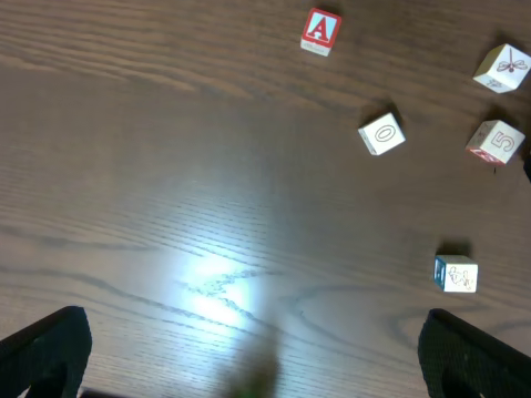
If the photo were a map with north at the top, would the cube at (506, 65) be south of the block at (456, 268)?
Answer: No.
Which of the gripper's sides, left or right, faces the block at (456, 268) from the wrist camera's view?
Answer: Right.
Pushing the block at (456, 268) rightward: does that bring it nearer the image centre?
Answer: No.
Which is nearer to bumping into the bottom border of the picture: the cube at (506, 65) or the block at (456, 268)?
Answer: The block.
